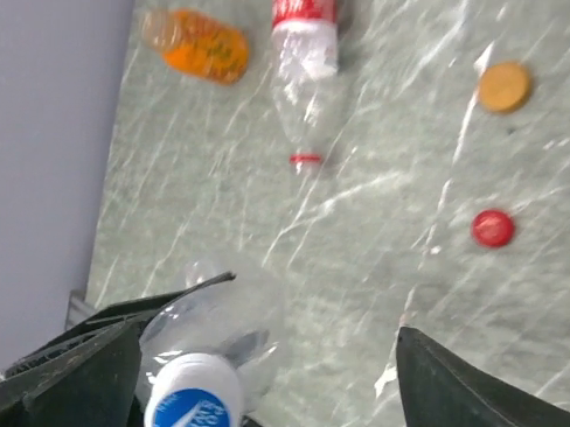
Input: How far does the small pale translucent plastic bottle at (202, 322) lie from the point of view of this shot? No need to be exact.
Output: 21 centimetres
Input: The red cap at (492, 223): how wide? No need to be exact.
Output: 3 centimetres
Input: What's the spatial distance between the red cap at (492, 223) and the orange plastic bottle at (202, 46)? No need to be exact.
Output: 34 centimetres
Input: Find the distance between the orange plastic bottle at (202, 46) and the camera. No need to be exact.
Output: 52 centimetres
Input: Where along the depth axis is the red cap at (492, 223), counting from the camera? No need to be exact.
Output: 41 centimetres
